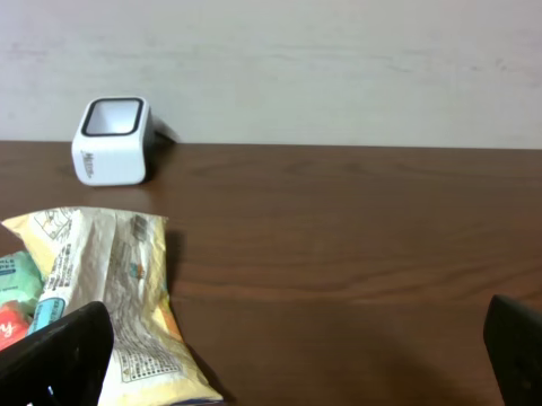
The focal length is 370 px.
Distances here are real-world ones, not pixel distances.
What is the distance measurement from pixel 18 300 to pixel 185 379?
165mm

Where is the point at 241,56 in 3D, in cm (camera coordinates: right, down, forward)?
(-4.2, -21.1, 53.1)

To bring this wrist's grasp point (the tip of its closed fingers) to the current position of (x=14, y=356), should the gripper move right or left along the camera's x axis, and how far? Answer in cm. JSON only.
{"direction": "left", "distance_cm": 5.1}

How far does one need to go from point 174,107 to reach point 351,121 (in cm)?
27.7

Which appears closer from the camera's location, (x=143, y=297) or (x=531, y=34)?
(x=143, y=297)

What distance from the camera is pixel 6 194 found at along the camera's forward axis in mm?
482

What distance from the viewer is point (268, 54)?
52.6 centimetres

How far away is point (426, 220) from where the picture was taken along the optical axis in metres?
0.41

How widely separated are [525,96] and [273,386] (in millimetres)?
547

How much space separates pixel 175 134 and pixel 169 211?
20.6 centimetres

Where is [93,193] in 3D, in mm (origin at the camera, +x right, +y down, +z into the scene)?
(-226, -12, 480)

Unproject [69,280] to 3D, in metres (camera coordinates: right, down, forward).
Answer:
(-0.127, 0.049, 0.238)

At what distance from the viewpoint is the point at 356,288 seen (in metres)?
0.32

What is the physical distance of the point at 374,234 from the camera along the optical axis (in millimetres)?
388

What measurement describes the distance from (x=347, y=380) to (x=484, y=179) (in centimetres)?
36.7

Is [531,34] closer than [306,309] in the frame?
No

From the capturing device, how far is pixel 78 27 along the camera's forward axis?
0.53m

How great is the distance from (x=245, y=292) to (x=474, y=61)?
1.507ft

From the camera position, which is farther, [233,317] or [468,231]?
[468,231]

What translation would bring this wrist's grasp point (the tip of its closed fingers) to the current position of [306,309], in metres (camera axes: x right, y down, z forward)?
(0.024, 0.054, 0.209)

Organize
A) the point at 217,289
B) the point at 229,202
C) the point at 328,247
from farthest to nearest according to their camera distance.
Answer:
the point at 229,202, the point at 328,247, the point at 217,289

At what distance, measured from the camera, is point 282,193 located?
466mm

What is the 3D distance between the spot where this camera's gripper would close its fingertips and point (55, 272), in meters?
0.20

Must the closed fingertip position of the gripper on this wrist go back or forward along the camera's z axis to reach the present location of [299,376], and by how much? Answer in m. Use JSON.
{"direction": "forward", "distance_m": 0.159}

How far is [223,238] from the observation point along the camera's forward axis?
39.0 cm

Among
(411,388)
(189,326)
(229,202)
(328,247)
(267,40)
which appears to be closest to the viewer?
(411,388)

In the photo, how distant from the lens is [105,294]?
0.26 meters
